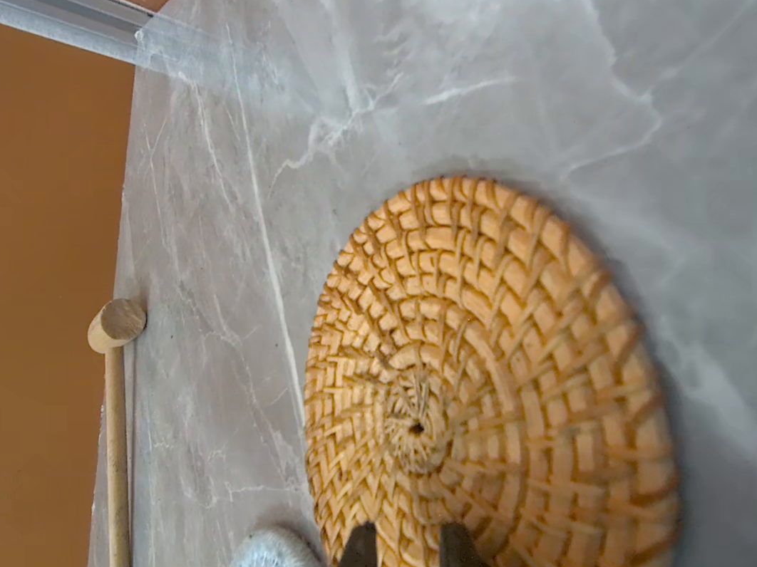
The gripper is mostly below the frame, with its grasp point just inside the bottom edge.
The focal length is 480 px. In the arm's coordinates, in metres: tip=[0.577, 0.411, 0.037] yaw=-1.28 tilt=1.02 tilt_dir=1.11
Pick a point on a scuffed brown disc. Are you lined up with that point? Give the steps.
Scuffed brown disc: pixel (483, 393)
Where the gripper would land if it went straight down: (464, 530)
Error right in the picture ≈ 0.012 m
Error up in the picture ≈ 0.028 m
Picture right, in the arm's axes = (cos(yaw), sin(yaw)) = (cos(-1.28), sin(-1.28)) = (0.287, -0.958)
Picture up, in the arm's axes = (-sin(yaw), cos(yaw)) = (0.958, 0.287)
Move = error right * picture right + error up * picture up = 0.012 * (0.287, -0.958) + 0.028 * (0.958, 0.287) = (0.030, -0.003) m
New position = tip + move = (0.577, 0.411) + (0.030, -0.003) = (0.607, 0.408) m
Distance to move = sqrt(0.030^2 + (-0.003)^2) = 0.030 m
Lined up (within 0.02 m)? 0.030 >= 0.02, so no
